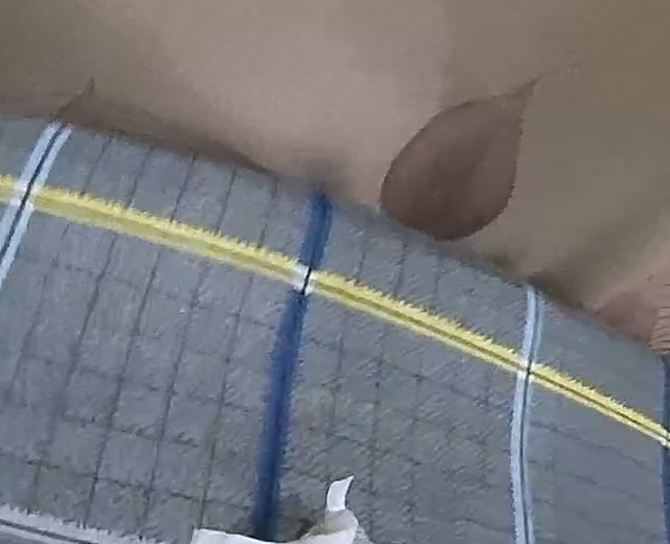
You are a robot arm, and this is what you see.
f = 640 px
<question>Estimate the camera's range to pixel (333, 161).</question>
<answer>25.5 centimeters.</answer>
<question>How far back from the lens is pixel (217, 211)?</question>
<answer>23.1 centimeters.</answer>
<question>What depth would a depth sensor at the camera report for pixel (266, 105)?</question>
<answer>23.4 centimeters.</answer>
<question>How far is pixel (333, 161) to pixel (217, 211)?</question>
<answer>5.3 centimeters.</answer>
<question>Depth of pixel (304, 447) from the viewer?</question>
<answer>19.9 centimeters.</answer>
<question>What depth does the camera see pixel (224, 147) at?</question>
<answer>24.6 centimeters.</answer>
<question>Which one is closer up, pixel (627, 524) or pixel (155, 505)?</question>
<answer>Pixel (155, 505).</answer>
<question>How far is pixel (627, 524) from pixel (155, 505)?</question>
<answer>20.5 centimeters.</answer>
